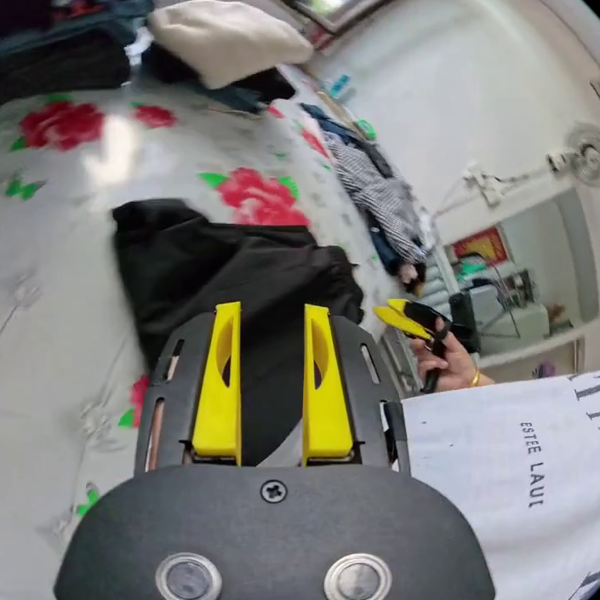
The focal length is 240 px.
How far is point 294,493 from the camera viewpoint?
0.044 m

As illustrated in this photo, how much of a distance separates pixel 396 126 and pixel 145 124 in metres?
1.964

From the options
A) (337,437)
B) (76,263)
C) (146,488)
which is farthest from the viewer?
(76,263)

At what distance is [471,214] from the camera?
1.487m

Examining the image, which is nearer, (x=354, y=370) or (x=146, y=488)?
(x=146, y=488)

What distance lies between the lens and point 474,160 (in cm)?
132.1

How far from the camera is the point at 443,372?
324 millimetres

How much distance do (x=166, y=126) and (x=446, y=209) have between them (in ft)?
6.271

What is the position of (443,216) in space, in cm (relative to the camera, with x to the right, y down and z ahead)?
(112.6, -64.4, 162.2)

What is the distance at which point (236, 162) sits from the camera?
38.6cm

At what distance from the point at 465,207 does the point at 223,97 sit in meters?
1.794

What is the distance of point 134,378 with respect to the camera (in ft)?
0.576

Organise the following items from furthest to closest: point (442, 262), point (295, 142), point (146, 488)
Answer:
1. point (442, 262)
2. point (295, 142)
3. point (146, 488)

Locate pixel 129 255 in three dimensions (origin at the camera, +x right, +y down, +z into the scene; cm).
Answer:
(-16.2, -4.3, 19.0)

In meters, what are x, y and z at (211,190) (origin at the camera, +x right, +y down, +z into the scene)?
(-0.130, -0.165, 0.321)

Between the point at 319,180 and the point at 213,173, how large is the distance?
35.7 centimetres

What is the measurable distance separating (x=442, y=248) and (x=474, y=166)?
68.7 cm

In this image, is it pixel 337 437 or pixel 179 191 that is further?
pixel 179 191

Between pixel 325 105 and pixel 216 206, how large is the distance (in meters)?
1.491

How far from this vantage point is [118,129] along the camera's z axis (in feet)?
0.762

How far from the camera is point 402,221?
29.91 inches

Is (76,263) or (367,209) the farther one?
(367,209)

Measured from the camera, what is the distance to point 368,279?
582 mm
